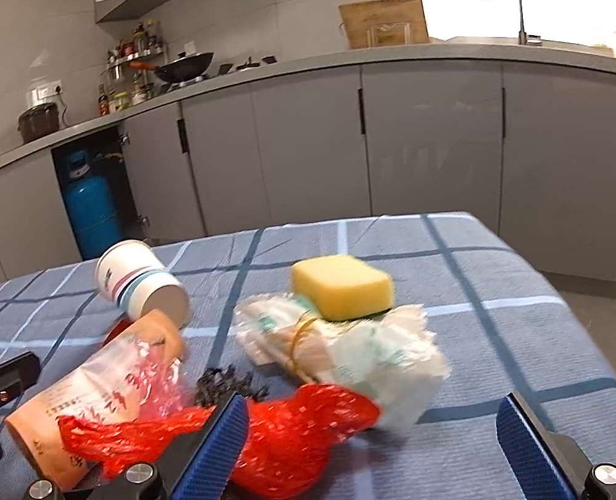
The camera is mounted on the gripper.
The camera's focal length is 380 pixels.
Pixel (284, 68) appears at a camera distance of 1.2 meters.
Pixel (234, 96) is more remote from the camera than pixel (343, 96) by 0.2 meters.
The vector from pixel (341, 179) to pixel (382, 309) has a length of 1.1 meters.
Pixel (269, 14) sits 1.7 meters from the camera.
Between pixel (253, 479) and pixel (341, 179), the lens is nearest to pixel (253, 479).
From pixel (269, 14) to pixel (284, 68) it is 0.8 meters.
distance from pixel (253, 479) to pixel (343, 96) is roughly 1.2 meters
